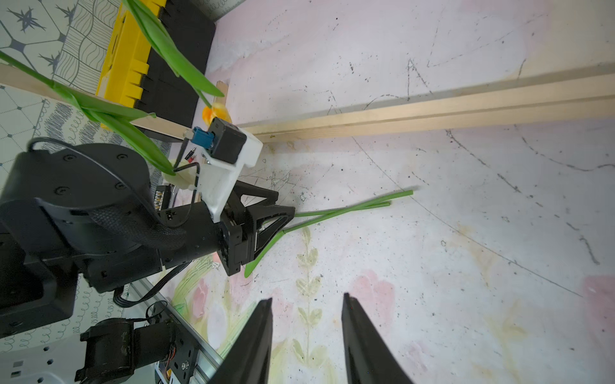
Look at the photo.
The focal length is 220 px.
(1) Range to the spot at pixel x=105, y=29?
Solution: 22.0 inches
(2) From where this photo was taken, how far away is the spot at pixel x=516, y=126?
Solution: 7.5 inches
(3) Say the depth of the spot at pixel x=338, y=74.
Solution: 12.6 inches
